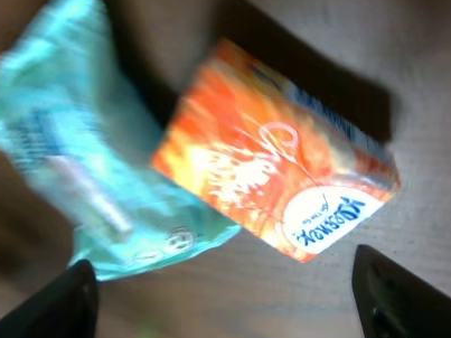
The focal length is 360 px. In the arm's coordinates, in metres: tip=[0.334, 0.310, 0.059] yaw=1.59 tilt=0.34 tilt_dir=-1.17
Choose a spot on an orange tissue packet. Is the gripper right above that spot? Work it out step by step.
Orange tissue packet: at (260, 151)
Where the gripper would land: (250, 192)
Error right in the picture ~ 0.002 m
Error up in the picture ~ 0.017 m
Picture right, in the arm's axes = (cos(yaw), sin(yaw)) = (cos(1.59), sin(1.59)) = (-0.019, 1.000)
Picture up, in the arm's axes = (-sin(yaw), cos(yaw)) = (-1.000, -0.019)
Move = error right * picture right + error up * picture up = 0.002 * (-0.019, 1.000) + 0.017 * (-1.000, -0.019) = (-0.017, 0.002) m
Target = tip + move = (0.334, 0.310) + (-0.017, 0.002) = (0.317, 0.312) m
Distance to move = sqrt((-0.017)**2 + 0.002**2) = 0.017 m
Lined up (within 0.02 m)? 0.017 < 0.02, so yes
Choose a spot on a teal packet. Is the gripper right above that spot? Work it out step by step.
Teal packet: at (58, 112)
Where the gripper would land: (250, 192)
Error right in the picture ~ -0.066 m
Error up in the picture ~ 0.025 m
Picture right, in the arm's axes = (cos(yaw), sin(yaw)) = (cos(1.59), sin(1.59)) = (-0.019, 1.000)
Picture up, in the arm's axes = (-sin(yaw), cos(yaw)) = (-1.000, -0.019)
Move = error right * picture right + error up * picture up = -0.066 * (-0.019, 1.000) + 0.025 * (-1.000, -0.019) = (-0.024, -0.066) m
Target = tip + move = (0.334, 0.310) + (-0.024, -0.066) = (0.310, 0.244) m
Distance to move = sqrt((-0.024)**2 + (-0.066)**2) = 0.070 m
Lined up (within 0.02 m)? 0.070 >= 0.02, so no
